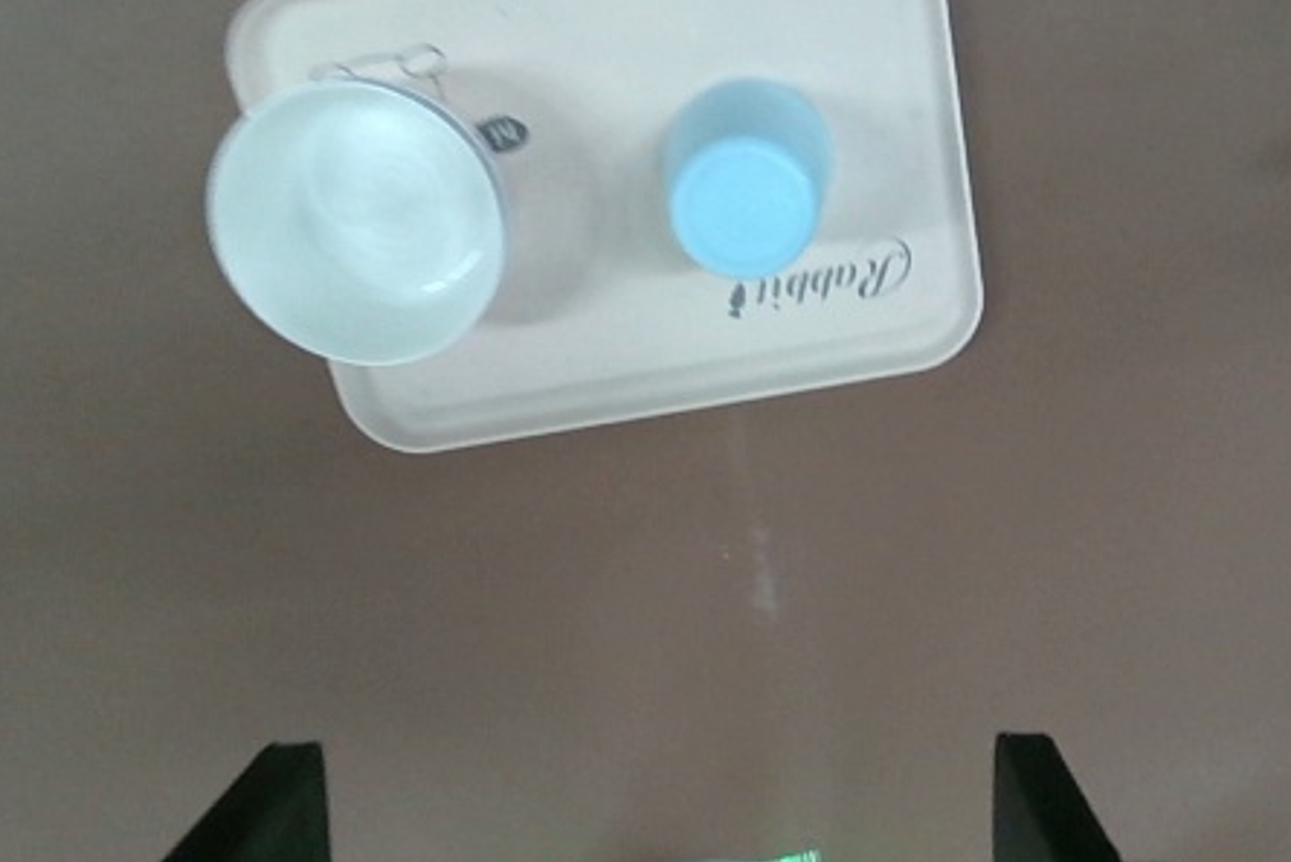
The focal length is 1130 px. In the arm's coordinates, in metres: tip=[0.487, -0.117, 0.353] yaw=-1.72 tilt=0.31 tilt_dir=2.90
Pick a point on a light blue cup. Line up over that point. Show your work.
Light blue cup: pixel (749, 146)
Spot straight below the gripper: (728, 215)
Gap right in the image ~ 0.008 m
Gap up in the image ~ 0.027 m
Image right, in the arm's axes = (cos(yaw), sin(yaw)) = (cos(-1.72), sin(-1.72)) = (-0.149, -0.989)
Image up, in the arm's axes = (-sin(yaw), cos(yaw)) = (0.989, -0.149)
Move = gap right * image right + gap up * image up = 0.008 * (-0.149, -0.989) + 0.027 * (0.989, -0.149) = (0.026, -0.012) m
Target = tip + move = (0.487, -0.117) + (0.026, -0.012) = (0.513, -0.129) m
Length of the move = sqrt(0.026**2 + (-0.012)**2) = 0.029 m
Lined up to begin with (within 0.02 m)? 0.029 >= 0.02, so no
